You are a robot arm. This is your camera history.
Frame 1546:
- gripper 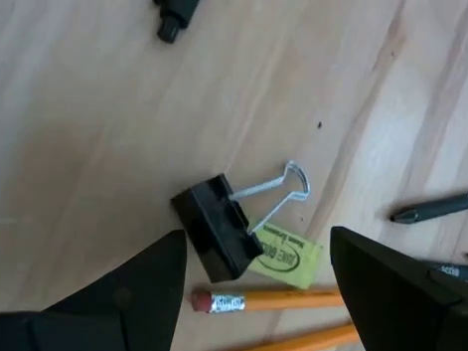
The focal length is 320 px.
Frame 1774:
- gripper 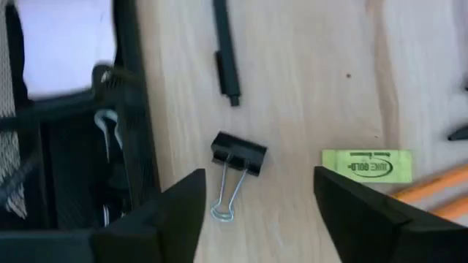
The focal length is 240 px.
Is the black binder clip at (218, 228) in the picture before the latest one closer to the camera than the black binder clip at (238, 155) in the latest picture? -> yes
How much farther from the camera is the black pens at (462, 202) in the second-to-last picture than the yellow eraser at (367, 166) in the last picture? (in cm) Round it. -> 4
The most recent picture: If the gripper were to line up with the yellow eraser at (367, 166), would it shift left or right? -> right
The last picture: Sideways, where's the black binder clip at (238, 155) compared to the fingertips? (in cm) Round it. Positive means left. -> 1
